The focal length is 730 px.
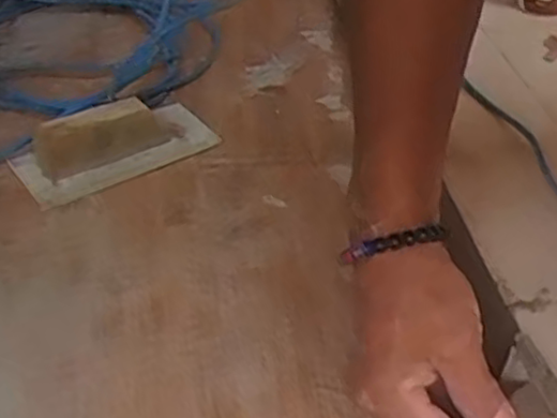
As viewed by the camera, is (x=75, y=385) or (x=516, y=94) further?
(x=516, y=94)

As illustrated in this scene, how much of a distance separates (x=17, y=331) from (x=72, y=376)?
0.055 metres

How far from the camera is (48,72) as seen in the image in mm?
740

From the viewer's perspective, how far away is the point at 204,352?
468 mm

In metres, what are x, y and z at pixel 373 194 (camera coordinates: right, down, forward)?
(0.047, -0.007, 0.364)

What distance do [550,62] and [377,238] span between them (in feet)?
1.410

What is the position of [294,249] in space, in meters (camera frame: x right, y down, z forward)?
(0.012, 0.030, 0.550)

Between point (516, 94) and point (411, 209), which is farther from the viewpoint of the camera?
point (516, 94)

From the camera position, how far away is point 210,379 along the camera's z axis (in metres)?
0.451

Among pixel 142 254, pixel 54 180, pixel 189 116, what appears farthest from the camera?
pixel 189 116

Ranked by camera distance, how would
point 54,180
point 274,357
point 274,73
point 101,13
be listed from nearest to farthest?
point 274,357 → point 54,180 → point 274,73 → point 101,13

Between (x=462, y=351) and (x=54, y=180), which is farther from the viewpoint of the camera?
(x=54, y=180)

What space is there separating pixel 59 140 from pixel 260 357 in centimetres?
24.8

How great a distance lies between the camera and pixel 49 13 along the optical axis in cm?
82.4

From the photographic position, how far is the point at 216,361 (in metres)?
0.462

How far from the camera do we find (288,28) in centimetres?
86.6

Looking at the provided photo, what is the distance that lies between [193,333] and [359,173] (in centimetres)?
17.5

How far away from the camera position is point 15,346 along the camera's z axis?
46.8 cm

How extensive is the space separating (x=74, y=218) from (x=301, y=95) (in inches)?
10.44

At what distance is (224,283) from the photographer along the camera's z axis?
0.519 meters

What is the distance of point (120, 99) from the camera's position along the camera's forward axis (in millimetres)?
621

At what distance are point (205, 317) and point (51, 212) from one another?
6.48 inches

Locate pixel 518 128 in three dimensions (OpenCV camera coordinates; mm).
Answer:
(187, -63, 566)
